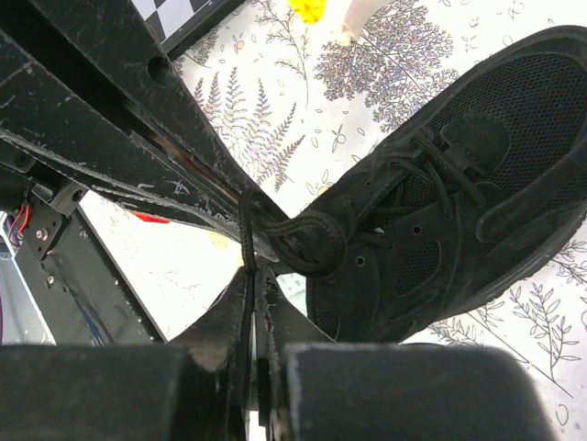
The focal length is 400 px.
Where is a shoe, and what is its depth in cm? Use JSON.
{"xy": [457, 209], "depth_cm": 18.0}
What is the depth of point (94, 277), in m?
0.424
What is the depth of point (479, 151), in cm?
17.9
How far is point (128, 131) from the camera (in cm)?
12.1
